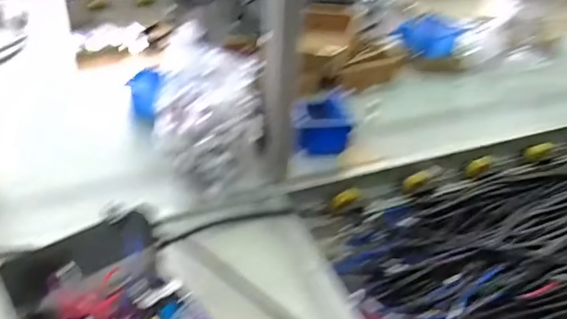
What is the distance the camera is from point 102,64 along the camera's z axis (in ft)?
4.38

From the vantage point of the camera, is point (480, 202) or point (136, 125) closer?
point (480, 202)

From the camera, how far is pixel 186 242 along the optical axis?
70.9 centimetres

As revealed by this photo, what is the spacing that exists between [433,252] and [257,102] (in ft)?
1.20

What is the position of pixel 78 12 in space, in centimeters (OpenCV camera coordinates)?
(-62.0, -44.6, 153.7)

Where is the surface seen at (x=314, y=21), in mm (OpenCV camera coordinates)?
(80, -359, 1323)

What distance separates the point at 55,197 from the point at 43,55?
540mm

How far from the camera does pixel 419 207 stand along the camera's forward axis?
87.1 cm

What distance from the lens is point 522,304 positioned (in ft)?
2.34

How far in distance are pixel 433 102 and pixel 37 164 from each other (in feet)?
2.75

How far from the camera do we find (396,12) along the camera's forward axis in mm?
1788

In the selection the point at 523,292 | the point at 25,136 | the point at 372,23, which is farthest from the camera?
the point at 372,23

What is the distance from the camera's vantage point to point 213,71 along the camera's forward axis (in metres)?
0.82

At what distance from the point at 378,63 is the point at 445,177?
33.7 cm

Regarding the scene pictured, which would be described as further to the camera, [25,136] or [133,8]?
[133,8]

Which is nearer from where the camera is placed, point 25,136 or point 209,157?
point 209,157

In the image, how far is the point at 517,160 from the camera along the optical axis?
99.0 centimetres

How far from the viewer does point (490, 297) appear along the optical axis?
70.8 cm

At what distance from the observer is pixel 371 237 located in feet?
2.76

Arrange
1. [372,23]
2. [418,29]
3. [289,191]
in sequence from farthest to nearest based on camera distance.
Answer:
1. [372,23]
2. [418,29]
3. [289,191]

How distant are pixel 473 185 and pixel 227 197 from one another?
454 mm

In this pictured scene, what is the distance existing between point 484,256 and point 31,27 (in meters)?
1.22

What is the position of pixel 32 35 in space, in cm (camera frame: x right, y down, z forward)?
(-64.5, -32.0, 130.6)
